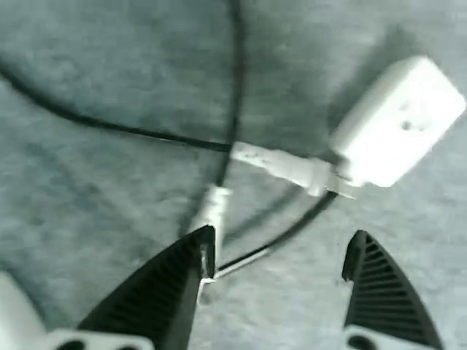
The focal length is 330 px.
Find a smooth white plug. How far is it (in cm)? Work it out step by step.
Location: (411, 106)
Edges: (346, 179), (442, 72)
Size in pixels = √((442 - 346)² + (179 - 72)²) = 144 px
Actual size ≈ 5.7 cm
Distance = focal length · actual size / size in pixels = 330 · 5.7 / 144 = 13.1 cm
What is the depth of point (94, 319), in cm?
7.7
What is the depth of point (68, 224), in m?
0.14
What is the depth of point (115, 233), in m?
0.15
